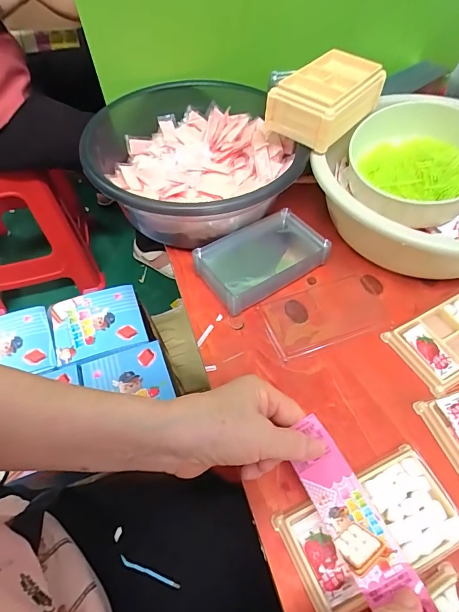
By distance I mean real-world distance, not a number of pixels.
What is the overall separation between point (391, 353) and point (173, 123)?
0.420 m

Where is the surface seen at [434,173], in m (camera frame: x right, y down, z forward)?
(0.259, -0.167, 0.491)

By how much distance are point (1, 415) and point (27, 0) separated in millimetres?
1105

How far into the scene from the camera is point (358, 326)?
42.0 cm

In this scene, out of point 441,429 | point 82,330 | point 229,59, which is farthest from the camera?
point 82,330

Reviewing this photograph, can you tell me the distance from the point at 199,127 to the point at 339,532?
508 millimetres

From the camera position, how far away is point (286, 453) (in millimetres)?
284

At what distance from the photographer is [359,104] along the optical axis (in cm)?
44.9

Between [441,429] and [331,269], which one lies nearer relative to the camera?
[441,429]

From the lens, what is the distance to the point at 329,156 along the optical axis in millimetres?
524

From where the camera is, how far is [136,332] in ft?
2.422

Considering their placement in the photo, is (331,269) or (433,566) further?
(331,269)

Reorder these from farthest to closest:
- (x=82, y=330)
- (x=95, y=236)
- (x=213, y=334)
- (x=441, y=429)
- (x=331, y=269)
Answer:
(x=95, y=236) → (x=82, y=330) → (x=331, y=269) → (x=213, y=334) → (x=441, y=429)

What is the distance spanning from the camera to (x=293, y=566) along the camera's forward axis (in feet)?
0.985

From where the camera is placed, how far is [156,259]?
127.5 cm

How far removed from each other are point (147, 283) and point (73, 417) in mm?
1077

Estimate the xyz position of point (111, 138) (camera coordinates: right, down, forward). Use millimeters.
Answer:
(-165, -234, 539)

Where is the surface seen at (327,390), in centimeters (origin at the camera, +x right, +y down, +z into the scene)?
(9.5, 8.2, 38.1)

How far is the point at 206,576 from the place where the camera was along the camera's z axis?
17.60 inches

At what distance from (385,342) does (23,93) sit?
89.7 centimetres

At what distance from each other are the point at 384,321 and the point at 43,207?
0.945m

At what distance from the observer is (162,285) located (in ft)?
4.308

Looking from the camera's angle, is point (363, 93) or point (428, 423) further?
point (363, 93)
